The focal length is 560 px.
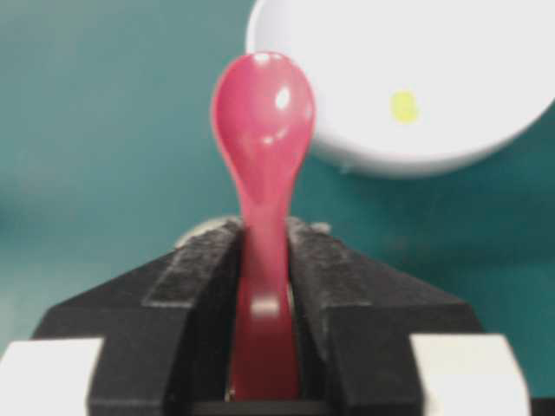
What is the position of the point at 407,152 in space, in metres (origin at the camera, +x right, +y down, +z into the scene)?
(0.071, -0.034, 0.301)

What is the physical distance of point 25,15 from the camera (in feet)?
1.353

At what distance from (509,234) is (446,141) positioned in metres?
0.058

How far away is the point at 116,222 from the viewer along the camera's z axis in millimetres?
312

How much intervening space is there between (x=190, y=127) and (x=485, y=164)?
0.565 feet

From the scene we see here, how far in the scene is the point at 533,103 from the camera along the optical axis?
24.8cm

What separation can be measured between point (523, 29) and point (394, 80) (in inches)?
2.82

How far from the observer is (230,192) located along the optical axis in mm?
315

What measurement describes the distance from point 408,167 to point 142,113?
184 mm

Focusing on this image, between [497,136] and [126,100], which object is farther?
[126,100]

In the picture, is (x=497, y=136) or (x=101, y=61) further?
(x=101, y=61)

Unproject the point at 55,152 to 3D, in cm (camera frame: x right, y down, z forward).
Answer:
(-13.3, -3.9, 34.2)

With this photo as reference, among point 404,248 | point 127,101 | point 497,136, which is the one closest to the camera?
point 497,136

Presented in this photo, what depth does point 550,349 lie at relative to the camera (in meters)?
0.256

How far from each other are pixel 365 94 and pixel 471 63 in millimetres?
60

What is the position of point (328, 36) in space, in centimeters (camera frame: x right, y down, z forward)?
(3.1, -10.4, 32.5)

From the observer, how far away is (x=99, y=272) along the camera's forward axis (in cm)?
29.8

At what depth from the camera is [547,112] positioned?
0.324 metres

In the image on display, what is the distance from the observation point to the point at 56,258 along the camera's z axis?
30.4 cm

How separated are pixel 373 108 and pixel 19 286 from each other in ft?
0.706

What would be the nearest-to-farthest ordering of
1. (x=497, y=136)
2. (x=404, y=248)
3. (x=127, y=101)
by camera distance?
(x=497, y=136) → (x=404, y=248) → (x=127, y=101)

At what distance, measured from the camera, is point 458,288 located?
276mm
